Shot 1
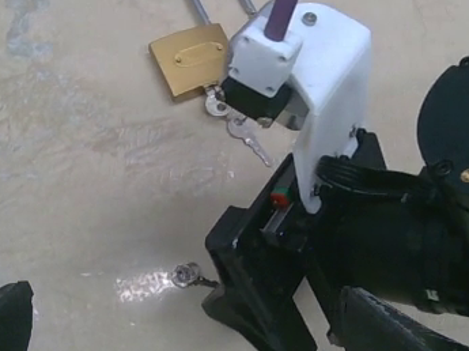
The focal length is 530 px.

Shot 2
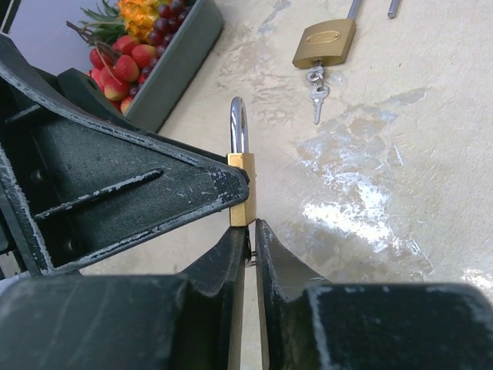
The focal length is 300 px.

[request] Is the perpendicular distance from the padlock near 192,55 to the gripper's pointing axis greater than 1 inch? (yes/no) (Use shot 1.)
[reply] yes
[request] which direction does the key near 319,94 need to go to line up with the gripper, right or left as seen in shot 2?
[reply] left
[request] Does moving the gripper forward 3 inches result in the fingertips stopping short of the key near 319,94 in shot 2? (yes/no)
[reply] yes
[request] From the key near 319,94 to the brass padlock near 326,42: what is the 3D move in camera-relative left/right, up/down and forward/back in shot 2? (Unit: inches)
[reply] right by 0.3, then up by 2.1, then forward by 0.1
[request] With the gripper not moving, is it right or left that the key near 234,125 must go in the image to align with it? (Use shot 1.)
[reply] left
